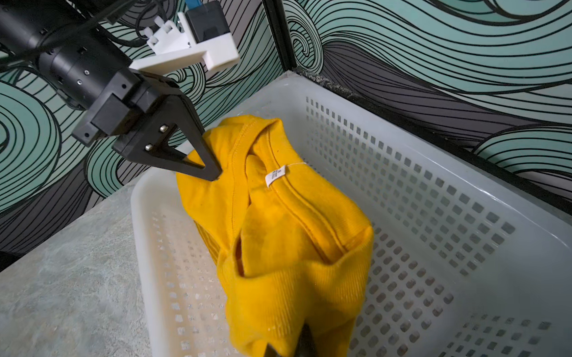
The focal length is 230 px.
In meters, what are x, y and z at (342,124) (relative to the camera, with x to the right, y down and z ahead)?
(0.075, -0.068, 0.302)

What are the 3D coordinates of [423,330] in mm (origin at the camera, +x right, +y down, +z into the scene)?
(138, 142, 233)

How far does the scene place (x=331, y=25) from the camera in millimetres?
399

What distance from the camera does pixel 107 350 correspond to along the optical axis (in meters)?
0.29

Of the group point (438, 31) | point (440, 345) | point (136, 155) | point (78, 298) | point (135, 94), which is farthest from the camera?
point (78, 298)

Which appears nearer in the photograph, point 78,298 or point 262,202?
point 262,202

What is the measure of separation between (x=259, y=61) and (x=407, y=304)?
51.4 centimetres

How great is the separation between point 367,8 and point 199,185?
33.3 cm

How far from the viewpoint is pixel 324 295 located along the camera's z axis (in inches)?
3.94

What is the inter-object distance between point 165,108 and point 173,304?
0.15 metres

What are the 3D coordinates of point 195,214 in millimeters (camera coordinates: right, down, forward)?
(-83, 30, 208)

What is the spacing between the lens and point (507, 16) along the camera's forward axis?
0.22 metres

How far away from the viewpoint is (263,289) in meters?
0.10

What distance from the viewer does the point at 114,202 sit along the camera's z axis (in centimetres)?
45.2

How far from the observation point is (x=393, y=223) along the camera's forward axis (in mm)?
292

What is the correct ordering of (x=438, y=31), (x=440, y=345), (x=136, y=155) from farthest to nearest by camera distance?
(x=438, y=31), (x=440, y=345), (x=136, y=155)

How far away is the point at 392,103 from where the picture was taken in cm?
38.6

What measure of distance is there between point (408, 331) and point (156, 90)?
0.31 m

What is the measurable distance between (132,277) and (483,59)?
53.5 cm

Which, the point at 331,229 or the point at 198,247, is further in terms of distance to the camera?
the point at 198,247

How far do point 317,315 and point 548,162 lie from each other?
335 mm

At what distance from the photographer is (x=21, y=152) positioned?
389 mm

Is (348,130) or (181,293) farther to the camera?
(348,130)
